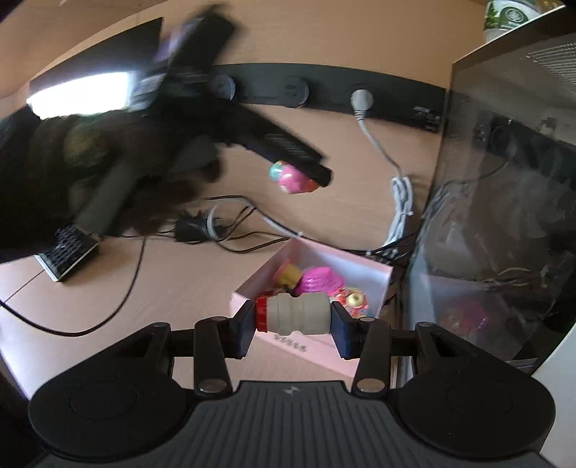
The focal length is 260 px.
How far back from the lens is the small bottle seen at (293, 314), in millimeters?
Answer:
127 mm
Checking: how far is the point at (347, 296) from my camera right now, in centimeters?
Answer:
38.3 cm
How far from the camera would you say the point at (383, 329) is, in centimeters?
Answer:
8.7 cm
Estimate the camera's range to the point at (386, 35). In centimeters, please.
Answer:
33.5 cm
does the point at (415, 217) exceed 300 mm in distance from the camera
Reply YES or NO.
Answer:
YES
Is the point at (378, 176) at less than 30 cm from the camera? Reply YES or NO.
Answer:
NO
